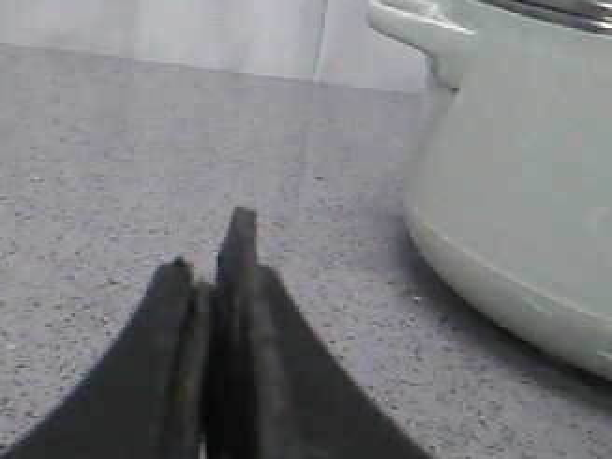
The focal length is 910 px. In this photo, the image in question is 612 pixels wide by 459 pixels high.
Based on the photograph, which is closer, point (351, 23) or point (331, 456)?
point (331, 456)

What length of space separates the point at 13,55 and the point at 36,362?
0.481 meters

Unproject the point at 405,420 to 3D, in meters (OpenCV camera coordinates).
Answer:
(0.033, 0.063, 0.321)

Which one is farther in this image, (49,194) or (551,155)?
(49,194)

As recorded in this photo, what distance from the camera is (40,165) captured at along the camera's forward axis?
1.636ft

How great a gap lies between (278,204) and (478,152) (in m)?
0.159

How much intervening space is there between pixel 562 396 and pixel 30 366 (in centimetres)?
19.0

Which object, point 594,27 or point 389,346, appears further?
point 389,346

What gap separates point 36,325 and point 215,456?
0.245 m

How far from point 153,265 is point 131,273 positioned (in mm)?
13

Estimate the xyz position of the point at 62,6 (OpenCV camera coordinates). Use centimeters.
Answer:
(-20.5, -18.7, 74.5)

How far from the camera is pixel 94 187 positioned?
0.477m

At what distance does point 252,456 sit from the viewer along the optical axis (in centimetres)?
8.5

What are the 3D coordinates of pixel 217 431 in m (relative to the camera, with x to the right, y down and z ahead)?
(-0.011, 0.024, 0.111)

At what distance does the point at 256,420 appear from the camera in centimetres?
8.8

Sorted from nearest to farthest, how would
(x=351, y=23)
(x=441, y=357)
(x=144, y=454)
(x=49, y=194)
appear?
(x=144, y=454) < (x=441, y=357) < (x=49, y=194) < (x=351, y=23)

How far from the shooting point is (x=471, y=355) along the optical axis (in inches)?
14.55

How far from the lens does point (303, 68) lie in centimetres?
78.2

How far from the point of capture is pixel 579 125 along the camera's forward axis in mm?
323

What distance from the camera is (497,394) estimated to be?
0.346m

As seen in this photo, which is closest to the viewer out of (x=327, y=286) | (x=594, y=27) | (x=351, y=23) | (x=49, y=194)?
(x=594, y=27)

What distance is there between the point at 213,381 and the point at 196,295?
0.035ft

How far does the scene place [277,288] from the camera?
117mm
